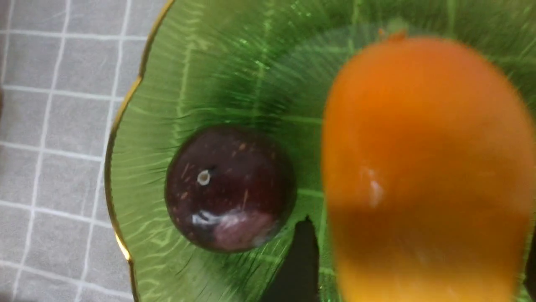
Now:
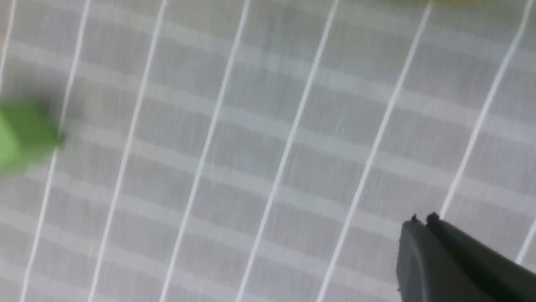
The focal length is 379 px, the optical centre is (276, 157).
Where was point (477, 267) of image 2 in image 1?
on the gripper
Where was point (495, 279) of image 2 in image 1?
on the gripper
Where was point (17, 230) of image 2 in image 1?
out of view
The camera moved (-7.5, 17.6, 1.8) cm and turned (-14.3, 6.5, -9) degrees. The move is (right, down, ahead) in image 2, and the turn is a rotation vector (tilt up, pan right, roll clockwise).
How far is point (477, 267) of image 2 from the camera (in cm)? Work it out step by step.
In image 1: it moves with the camera, so can't triangulate
Estimated depth ≈ 8.5 cm
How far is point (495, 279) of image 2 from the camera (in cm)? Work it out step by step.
In image 1: it moves with the camera, so can't triangulate
Estimated depth ≈ 8.1 cm
